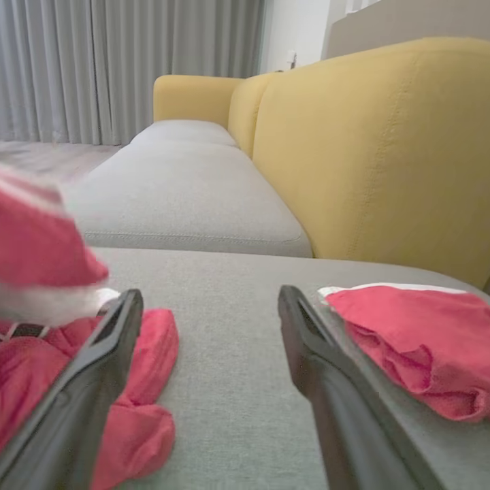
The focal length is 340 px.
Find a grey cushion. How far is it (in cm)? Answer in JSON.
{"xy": [179, 196], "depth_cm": 72.7}
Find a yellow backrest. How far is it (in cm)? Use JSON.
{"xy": [405, 126], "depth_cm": 49.8}
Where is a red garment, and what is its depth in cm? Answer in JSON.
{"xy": [442, 342], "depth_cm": 22.4}
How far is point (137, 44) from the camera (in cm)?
317.9
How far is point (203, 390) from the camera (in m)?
0.24
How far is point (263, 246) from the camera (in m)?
0.63
